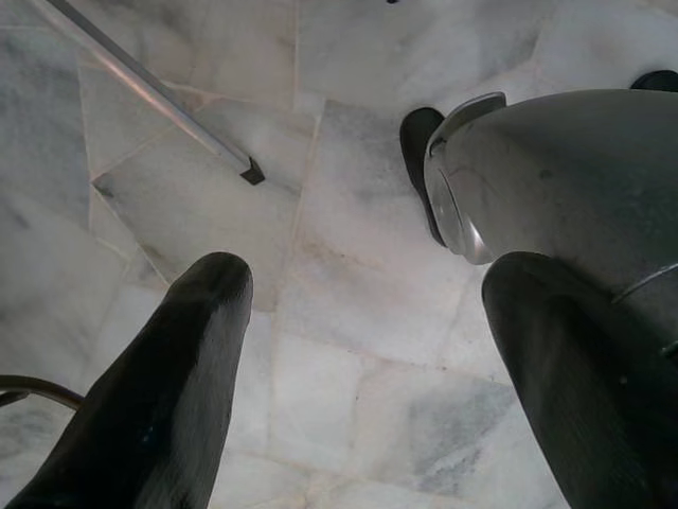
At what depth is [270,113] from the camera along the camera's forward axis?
56.2 centimetres

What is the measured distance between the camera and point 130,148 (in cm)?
59.1

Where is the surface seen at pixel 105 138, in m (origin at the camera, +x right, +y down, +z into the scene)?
(-0.335, -0.165, 0.589)

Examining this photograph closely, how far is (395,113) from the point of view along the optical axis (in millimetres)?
551

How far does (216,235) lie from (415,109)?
12.99 inches

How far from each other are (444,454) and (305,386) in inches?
10.30

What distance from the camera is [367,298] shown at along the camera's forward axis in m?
0.64

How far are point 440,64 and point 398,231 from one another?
221 mm

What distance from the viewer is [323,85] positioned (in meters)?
0.55

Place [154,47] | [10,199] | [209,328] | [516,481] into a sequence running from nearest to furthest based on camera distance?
[209,328] → [154,47] → [10,199] → [516,481]

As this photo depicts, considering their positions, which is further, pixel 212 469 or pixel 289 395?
pixel 289 395

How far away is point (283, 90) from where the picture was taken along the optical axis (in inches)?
21.70

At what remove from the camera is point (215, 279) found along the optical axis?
3.34 inches

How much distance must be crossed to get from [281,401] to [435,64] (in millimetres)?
556

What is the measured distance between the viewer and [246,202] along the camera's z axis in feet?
1.98

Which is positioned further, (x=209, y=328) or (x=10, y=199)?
(x=10, y=199)

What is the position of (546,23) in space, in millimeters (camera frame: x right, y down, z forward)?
(238, -276, 505)

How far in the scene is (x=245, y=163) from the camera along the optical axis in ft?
1.83

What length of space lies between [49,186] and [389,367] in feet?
1.90

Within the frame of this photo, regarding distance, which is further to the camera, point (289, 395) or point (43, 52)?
point (289, 395)

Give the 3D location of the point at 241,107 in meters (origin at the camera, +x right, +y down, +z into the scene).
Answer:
(-0.138, -0.197, 0.562)

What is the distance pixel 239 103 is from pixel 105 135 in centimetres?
20.0

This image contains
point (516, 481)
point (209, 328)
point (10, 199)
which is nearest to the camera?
point (209, 328)
